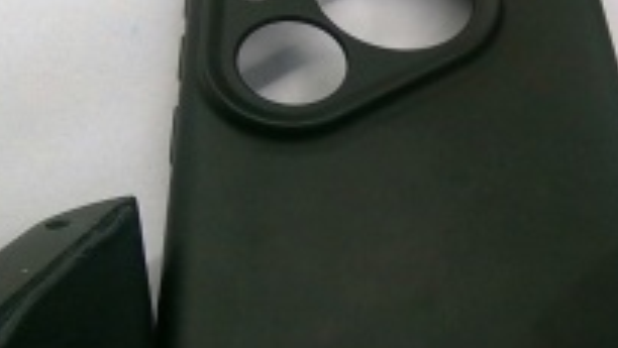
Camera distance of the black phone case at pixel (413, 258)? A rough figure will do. 95mm
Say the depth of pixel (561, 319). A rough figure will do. 90mm
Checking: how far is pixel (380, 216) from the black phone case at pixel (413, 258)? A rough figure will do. 8mm
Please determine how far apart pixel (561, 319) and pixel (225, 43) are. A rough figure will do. 68mm
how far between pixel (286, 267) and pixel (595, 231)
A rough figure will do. 48mm
